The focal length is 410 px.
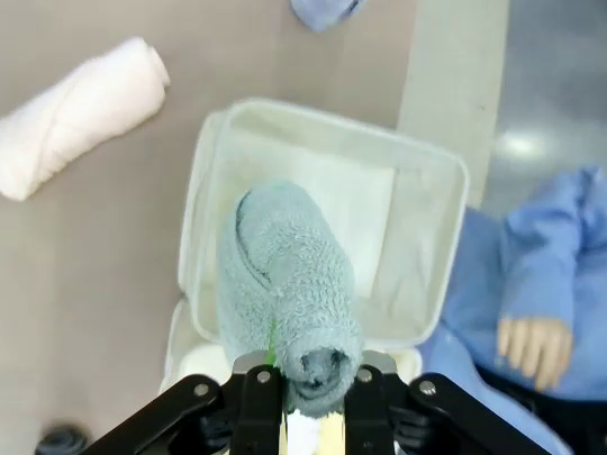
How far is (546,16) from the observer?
1745 mm

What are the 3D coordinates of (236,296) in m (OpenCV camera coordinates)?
(-0.030, 0.031, 0.179)

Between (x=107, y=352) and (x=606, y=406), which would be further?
(x=107, y=352)

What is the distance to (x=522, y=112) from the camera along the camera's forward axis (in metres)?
1.763

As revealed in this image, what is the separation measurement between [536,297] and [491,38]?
165.2 centimetres

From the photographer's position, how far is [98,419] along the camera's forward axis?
474 mm

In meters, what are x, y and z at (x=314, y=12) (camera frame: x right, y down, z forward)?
(0.012, -0.248, 0.428)

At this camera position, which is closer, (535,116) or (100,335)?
(100,335)

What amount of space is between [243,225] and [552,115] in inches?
87.98

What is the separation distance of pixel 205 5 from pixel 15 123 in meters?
0.259

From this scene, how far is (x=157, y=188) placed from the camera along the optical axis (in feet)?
1.499

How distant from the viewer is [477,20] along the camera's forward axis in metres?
1.566

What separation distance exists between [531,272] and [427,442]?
41.2 cm

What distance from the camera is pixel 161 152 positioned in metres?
0.450

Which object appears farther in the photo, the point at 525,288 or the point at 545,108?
the point at 545,108

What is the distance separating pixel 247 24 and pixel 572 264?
49.8 centimetres

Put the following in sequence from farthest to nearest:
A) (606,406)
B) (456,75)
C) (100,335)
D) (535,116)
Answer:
(535,116) > (456,75) > (100,335) > (606,406)

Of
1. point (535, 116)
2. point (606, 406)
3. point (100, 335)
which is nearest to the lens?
point (606, 406)

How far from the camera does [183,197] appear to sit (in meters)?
0.469

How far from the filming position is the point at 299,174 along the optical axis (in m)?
0.505

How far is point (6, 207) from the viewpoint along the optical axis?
0.394m

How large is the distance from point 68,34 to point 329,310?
1.508ft

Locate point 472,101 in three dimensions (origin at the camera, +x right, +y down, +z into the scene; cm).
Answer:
(74.0, -54.9, 162.8)
